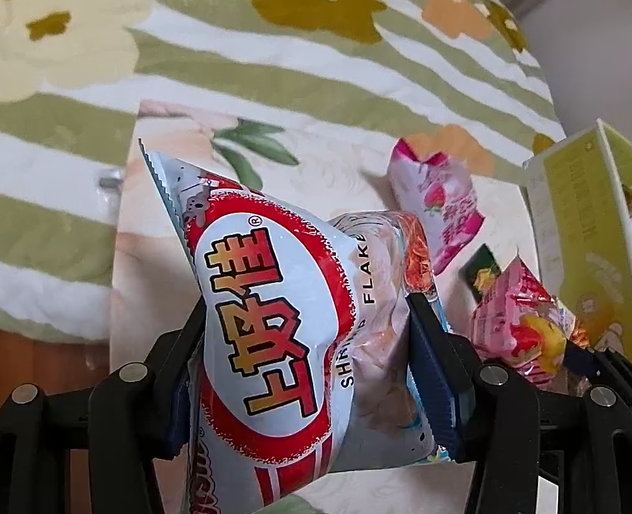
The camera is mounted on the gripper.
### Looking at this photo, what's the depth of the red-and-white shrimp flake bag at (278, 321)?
approximately 9.0cm

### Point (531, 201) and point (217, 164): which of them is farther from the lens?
point (531, 201)

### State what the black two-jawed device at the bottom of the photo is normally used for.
Gripping and holding objects

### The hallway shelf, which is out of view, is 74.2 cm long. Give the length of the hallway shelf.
The hallway shelf is 74.2 cm long.

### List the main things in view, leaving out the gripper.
Snack bags, a green box, striped floral fabric

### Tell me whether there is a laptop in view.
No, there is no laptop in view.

